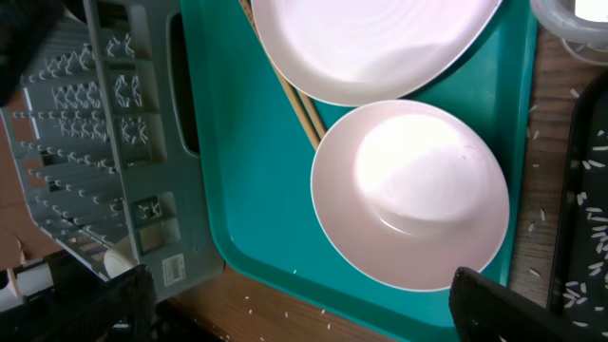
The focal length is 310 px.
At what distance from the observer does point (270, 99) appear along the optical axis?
291 millimetres

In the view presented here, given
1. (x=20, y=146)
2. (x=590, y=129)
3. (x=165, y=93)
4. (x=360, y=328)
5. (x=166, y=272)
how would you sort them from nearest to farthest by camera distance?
(x=590, y=129) < (x=360, y=328) < (x=165, y=93) < (x=166, y=272) < (x=20, y=146)

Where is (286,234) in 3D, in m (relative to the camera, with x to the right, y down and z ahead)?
(-0.015, 0.066, 0.316)

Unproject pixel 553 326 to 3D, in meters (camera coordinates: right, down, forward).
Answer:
(0.049, 0.031, 0.060)

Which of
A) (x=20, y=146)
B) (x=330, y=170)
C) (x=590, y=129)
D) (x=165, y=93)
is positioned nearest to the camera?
(x=590, y=129)

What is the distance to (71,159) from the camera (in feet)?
2.039

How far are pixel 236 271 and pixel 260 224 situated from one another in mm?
98

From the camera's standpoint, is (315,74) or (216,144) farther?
(216,144)

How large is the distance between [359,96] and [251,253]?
22.8cm

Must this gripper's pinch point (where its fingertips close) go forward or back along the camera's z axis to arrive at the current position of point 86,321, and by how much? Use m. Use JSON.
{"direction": "back", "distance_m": 0.029}

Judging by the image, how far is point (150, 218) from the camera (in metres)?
0.326

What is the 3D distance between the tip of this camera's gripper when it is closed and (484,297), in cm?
5.0

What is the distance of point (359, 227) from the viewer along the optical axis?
0.770 ft

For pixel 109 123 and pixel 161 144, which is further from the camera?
pixel 161 144

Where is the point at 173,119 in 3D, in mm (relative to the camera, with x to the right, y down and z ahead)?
(-137, -54, 330)

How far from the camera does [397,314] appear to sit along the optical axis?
0.254 meters

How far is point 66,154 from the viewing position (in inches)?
23.79

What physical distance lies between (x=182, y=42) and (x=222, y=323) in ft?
1.229

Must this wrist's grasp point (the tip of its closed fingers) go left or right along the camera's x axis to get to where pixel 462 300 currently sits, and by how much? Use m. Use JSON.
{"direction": "right", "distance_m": 0.046}

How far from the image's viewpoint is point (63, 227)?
0.567 meters

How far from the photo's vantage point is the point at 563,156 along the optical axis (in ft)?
0.555

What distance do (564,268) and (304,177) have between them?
192mm

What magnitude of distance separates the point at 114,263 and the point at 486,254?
1.157ft

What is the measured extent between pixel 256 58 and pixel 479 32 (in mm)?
188

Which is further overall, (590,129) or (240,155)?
(240,155)

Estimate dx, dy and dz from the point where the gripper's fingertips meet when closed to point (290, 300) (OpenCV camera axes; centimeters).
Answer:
(-1.2, 11.0, 24.5)

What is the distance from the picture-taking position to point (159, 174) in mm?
326
